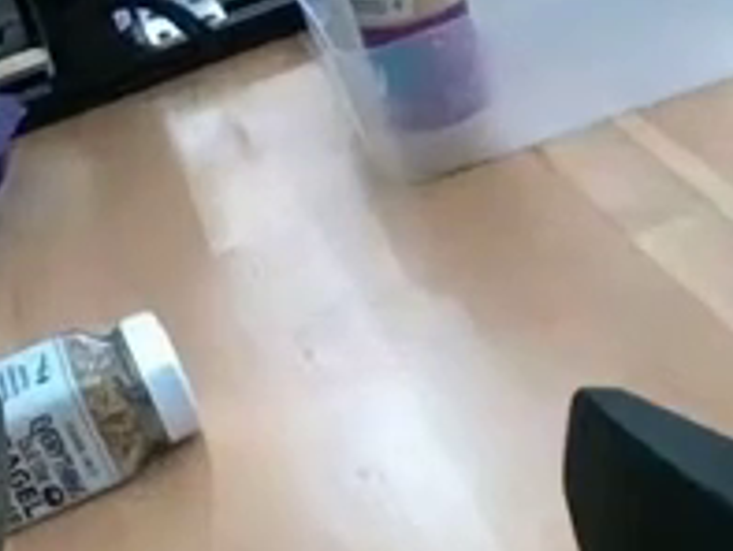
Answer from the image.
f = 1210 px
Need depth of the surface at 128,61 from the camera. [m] 0.747 m
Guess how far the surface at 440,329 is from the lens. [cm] 44.0 cm
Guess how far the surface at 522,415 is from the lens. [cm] 39.0 cm
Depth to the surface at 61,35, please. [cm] 73.2 cm
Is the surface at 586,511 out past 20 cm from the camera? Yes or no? no
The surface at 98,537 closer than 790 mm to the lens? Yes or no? yes
